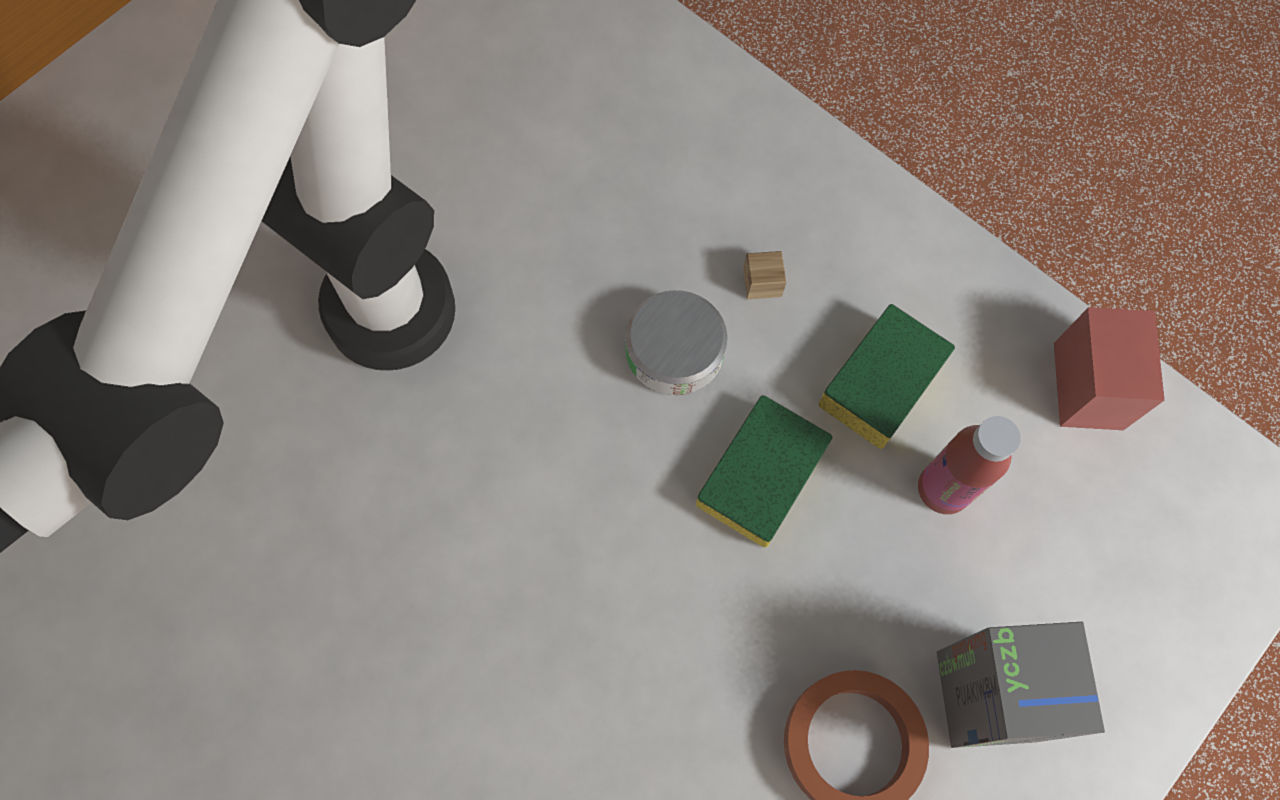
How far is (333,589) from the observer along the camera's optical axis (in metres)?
0.891

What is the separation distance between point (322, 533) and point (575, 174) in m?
0.388

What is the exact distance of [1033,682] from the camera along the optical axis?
750mm

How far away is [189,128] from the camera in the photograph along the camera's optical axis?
59.4 centimetres

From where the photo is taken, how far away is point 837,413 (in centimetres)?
93.6

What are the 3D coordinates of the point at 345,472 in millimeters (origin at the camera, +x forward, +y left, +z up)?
(924, 242, -60)

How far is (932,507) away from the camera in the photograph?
918mm

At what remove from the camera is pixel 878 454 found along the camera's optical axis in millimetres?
939

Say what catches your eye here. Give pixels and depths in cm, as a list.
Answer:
- bottle (969, 465): 82.3 cm
- block (1108, 369): 88.7 cm

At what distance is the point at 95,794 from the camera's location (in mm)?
836

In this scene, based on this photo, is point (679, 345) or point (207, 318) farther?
point (679, 345)

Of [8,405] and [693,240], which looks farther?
[693,240]

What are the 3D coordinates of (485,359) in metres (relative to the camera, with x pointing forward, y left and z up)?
(0.960, 0.132, 0.035)

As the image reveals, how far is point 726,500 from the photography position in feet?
2.934

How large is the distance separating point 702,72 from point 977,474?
18.68 inches

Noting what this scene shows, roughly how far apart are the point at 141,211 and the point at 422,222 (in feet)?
0.772

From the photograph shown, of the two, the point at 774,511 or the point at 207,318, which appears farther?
the point at 774,511

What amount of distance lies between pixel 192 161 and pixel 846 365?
0.533 m
